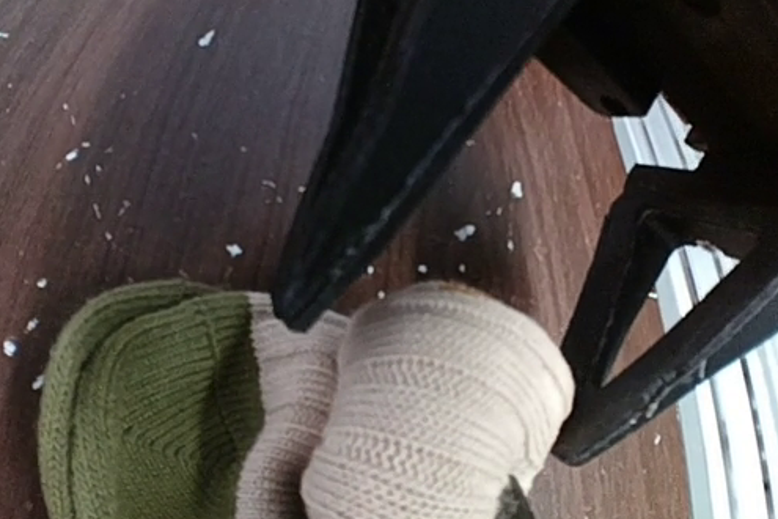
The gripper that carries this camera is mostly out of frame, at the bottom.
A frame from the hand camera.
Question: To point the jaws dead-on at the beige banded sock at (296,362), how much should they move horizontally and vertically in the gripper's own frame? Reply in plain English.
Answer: The sideways and vertical offset from the gripper's axis to the beige banded sock at (296,362) is 2.2 cm to the left and 2.6 cm up.

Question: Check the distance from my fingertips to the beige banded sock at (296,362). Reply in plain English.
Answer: Distance from the claw tips to the beige banded sock at (296,362) is estimated at 3.6 cm.

